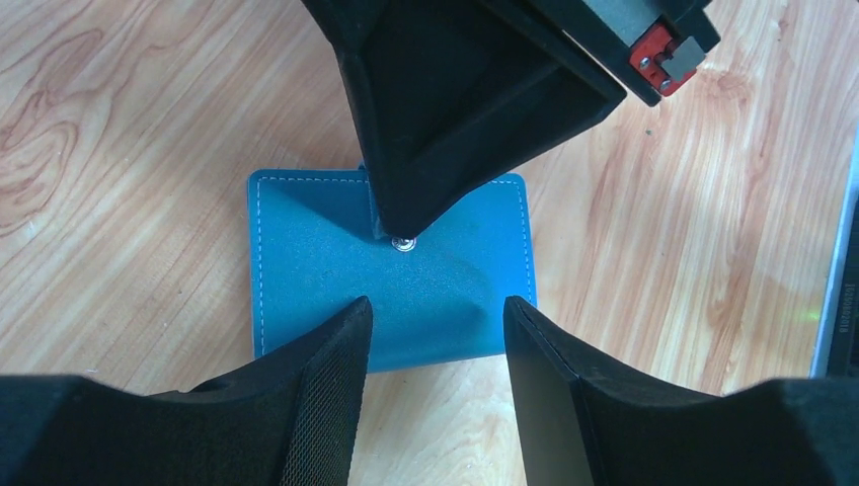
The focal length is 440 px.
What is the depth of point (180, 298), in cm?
15.3
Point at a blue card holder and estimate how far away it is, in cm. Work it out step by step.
Position in the image: (437, 288)
Opposite edges: (251, 270), (533, 270)
Span in the image = 533 − 251 = 282 px
Actual span ≈ 10.6 cm
Depth = focal length × actual span / span in the image = 440 × 10.6 / 282 = 16.5 cm
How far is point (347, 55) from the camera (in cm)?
8.1
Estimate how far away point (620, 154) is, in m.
0.230
